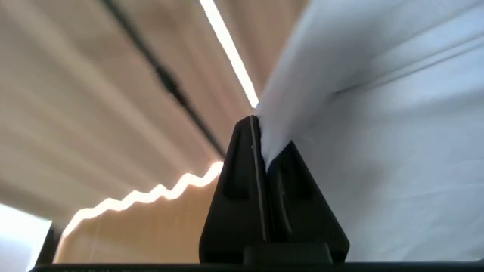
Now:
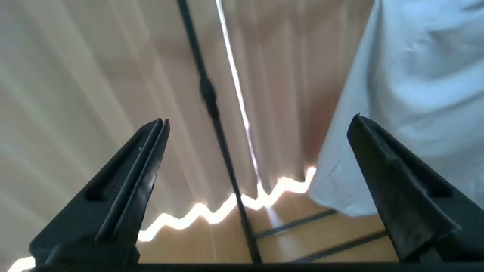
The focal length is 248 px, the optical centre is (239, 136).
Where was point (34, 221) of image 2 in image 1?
[81, 181]
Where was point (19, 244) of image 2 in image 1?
[78, 196]
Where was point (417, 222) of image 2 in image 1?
on the gripper
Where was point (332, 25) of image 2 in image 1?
out of view
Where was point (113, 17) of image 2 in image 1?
out of view
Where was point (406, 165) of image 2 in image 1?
on the gripper
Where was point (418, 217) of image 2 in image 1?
on the gripper
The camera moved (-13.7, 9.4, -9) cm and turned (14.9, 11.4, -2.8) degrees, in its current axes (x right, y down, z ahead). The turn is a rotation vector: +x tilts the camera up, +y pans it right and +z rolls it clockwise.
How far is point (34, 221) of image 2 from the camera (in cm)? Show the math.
Match in image 1: (81, 181)
Lens distortion: small
With the camera's turn undone = (81, 181) rotated by (-14.9, -11.4, 2.8) degrees = (-25, 257)
Disparity in x = -25 - 34 = -59 px
Pixels from centre = -25 - 239 = -264 px
Depth = (focal length * move right - pixels from centre * move ahead) / disparity = (248 * (-13.7) - (-264) * (-9)) / (-59) = (-3397.6 - 2376) / (-59) = -5773.6 / (-59) = 97.9 cm
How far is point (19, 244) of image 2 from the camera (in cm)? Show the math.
Match in image 1: (78, 196)
Lens distortion: small
With the camera's turn undone = (78, 196) rotated by (-14.9, -11.4, 2.8) degrees = (-36, 278)
Disparity in x = -36 - 19 = -55 px
Pixels from centre = -36 - 239 = -275 px
Depth = (focal length * move right - pixels from centre * move ahead) / disparity = (248 * (-13.7) - (-275) * (-9)) / (-55) = (-3397.6 - 2475) / (-55) = -5872.6 / (-55) = 106.8 cm
